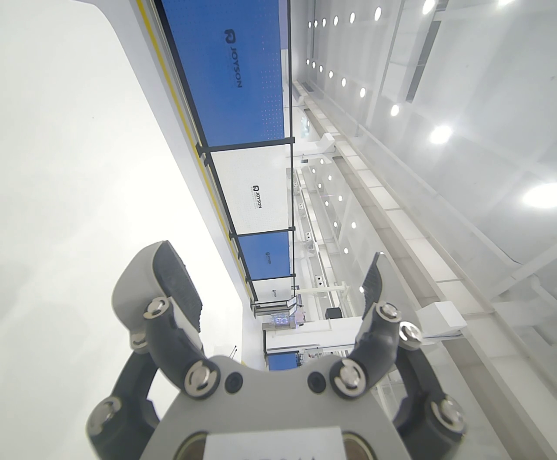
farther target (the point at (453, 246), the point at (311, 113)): point at (311, 113)
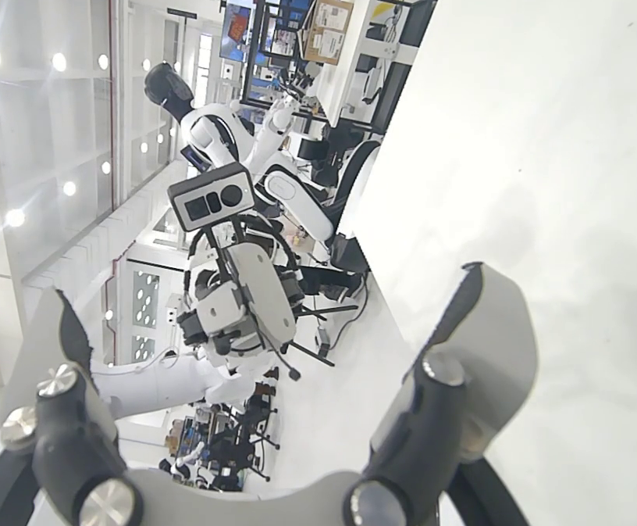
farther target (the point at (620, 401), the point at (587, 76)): point at (587, 76)
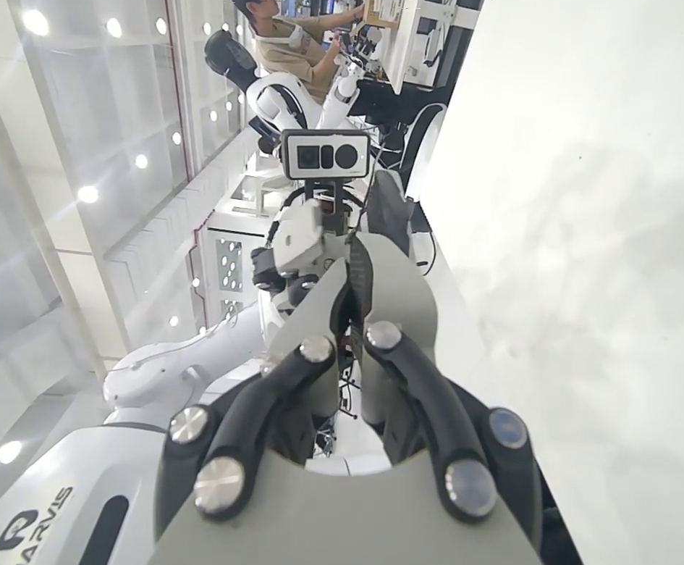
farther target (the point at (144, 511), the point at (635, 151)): point at (144, 511)
